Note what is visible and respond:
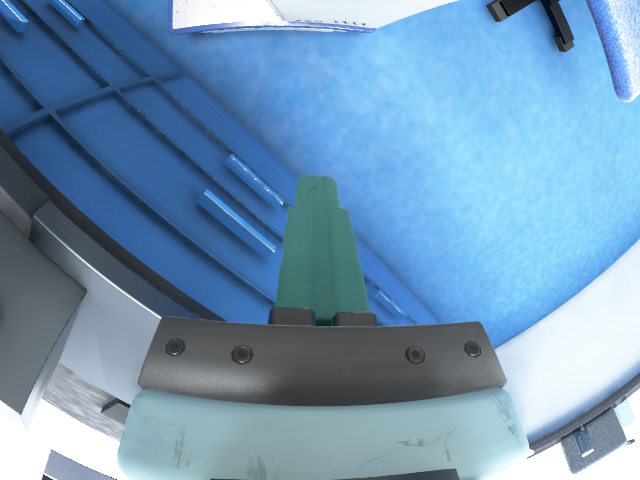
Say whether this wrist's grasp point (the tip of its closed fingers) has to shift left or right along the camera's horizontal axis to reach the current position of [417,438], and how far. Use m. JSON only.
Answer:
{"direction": "right", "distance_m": 0.020}

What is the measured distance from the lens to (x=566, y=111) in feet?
2.879

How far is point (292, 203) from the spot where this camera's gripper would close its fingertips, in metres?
0.736

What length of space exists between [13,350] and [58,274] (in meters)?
0.074

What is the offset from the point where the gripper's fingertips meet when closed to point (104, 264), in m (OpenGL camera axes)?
(-0.160, -0.048, -0.014)

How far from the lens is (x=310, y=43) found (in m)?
0.795

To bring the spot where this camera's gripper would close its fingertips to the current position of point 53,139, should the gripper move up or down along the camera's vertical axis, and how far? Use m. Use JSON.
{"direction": "up", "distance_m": 0.123}

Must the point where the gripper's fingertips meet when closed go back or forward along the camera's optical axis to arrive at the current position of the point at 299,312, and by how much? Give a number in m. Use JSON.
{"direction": "back", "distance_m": 0.089}

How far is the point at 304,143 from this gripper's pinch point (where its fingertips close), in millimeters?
891

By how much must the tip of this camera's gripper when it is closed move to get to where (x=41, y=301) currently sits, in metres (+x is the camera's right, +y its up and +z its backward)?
(-0.200, -0.074, 0.024)

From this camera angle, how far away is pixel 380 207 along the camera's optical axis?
1157mm

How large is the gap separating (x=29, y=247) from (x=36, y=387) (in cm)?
10.7

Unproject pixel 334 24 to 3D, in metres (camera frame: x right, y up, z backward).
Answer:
(0.039, 0.577, -0.639)

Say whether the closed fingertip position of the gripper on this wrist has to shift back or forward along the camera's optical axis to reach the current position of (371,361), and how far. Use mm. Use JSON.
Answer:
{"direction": "back", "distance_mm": 109}

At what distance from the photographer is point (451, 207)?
3.811ft

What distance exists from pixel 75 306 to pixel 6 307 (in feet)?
0.193

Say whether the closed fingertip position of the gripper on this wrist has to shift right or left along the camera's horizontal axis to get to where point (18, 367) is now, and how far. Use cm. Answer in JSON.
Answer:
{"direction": "left", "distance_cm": 19.1}

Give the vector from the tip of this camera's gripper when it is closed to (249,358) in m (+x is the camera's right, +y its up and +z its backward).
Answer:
(-0.012, -0.053, 0.110)

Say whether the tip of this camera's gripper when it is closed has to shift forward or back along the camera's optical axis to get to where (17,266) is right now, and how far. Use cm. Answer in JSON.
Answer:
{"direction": "back", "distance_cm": 3.2}

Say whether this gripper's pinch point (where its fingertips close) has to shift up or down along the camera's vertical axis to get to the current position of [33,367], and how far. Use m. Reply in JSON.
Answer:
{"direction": "down", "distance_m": 0.113}
